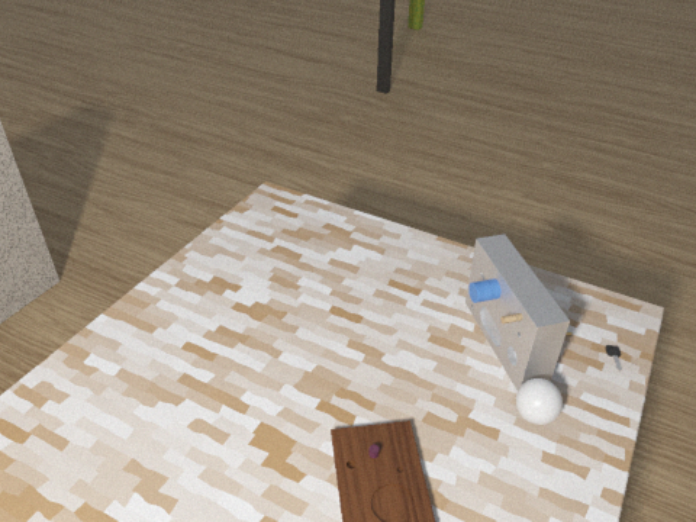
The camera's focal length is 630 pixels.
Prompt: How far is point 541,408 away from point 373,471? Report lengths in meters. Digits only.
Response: 0.22

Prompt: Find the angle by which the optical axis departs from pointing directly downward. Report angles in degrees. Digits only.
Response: 51

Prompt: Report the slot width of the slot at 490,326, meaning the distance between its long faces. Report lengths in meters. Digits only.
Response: 0.03

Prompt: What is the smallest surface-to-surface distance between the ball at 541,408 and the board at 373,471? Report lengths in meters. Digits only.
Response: 0.14

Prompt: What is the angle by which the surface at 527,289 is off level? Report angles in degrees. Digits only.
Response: 0

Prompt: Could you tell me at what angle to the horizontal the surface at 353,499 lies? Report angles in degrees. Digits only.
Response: 0

